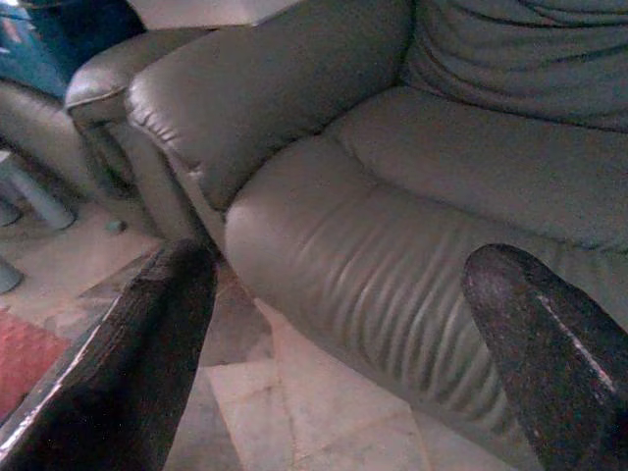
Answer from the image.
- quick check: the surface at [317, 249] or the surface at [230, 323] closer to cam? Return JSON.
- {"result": "surface at [317, 249]"}
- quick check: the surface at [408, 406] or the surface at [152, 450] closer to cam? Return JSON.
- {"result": "surface at [152, 450]"}
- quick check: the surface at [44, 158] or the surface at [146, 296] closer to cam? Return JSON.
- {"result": "surface at [146, 296]"}
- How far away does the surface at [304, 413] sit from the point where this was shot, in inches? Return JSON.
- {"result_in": 31.5}
